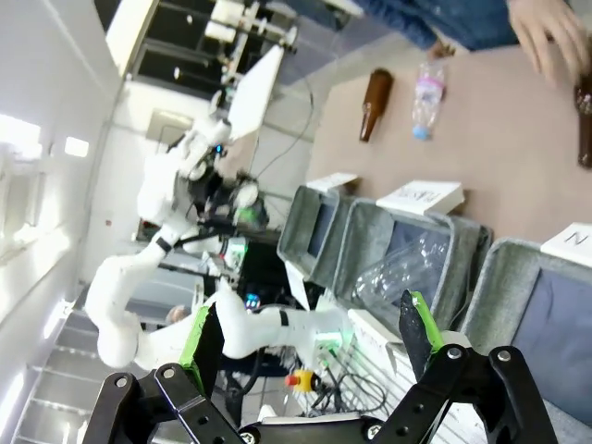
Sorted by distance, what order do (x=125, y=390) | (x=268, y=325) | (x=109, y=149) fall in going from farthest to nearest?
(x=109, y=149)
(x=268, y=325)
(x=125, y=390)

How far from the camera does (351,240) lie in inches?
27.33

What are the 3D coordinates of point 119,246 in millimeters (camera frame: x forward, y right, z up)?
(4927, -2841, -298)

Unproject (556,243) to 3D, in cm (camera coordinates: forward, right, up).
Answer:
(30.0, 29.4, -1.8)

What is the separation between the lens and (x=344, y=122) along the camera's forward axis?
0.973 m

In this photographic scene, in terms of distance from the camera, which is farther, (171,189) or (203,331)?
(171,189)

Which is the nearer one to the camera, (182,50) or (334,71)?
(334,71)

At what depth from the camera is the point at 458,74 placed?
1.897 ft

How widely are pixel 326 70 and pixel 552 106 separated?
3.297 metres

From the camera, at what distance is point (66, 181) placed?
3.304 m

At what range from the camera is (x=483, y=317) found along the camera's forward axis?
0.400 m

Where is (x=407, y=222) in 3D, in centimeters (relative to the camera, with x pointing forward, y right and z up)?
(64.5, 22.1, 1.1)

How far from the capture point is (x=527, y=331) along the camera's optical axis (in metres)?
0.377

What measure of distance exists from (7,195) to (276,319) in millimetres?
2399

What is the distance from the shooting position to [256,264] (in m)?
2.119

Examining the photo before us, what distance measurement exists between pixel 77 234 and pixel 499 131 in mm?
5025

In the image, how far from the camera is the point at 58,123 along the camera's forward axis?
267.2 centimetres

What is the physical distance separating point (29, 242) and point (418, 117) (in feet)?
10.764

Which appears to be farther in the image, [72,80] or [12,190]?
[72,80]

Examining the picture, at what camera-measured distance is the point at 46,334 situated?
3029 millimetres

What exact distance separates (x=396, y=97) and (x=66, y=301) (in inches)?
187.90

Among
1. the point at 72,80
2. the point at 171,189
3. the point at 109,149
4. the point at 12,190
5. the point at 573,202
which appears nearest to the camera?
the point at 573,202

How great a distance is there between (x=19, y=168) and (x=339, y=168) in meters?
2.600
